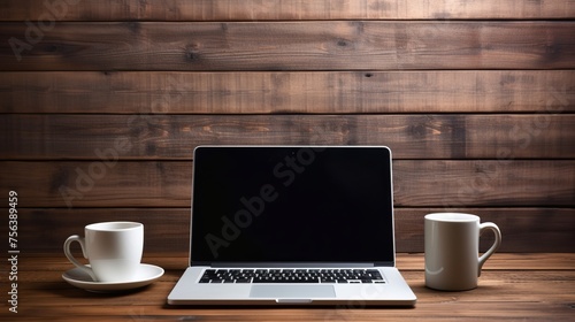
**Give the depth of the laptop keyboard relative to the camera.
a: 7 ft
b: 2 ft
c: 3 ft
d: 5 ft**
d

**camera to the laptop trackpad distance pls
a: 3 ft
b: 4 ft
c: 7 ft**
b

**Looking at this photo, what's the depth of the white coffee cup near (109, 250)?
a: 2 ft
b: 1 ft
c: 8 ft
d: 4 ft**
d

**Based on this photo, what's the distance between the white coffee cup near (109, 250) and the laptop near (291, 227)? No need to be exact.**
1 ft.

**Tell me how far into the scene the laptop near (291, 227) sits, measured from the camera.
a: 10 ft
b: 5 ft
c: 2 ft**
b

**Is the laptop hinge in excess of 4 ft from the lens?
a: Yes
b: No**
a

